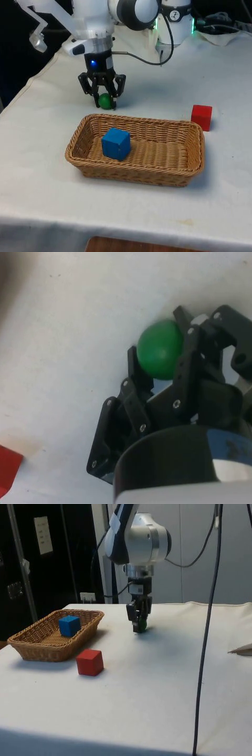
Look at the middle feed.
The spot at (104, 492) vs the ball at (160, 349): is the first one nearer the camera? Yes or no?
No.

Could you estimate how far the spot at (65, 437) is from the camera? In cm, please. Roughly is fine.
Looks like 37 cm.

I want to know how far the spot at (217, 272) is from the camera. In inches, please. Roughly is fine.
9 in.

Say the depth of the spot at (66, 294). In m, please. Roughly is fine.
It's 0.24 m away.

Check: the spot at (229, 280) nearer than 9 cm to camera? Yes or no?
No.

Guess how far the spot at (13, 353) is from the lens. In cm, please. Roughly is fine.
Its depth is about 29 cm.

